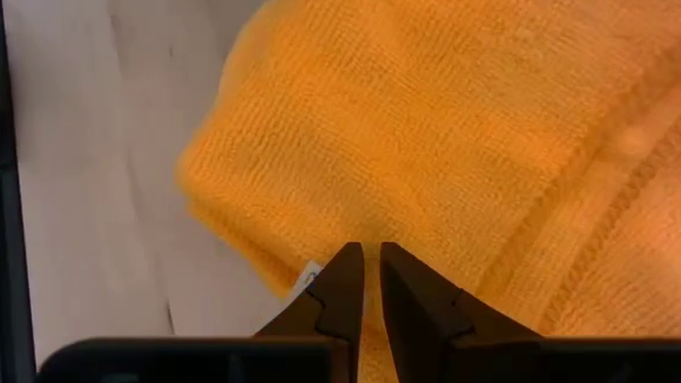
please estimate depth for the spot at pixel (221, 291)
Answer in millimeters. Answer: 137
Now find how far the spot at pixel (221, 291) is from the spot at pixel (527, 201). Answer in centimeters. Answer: 10.7
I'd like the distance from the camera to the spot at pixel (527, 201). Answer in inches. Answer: 4.6
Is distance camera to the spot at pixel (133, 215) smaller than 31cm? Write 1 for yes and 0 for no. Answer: 1
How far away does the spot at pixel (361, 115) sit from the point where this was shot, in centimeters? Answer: 12.7
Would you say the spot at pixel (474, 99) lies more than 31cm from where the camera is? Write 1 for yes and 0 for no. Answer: 0
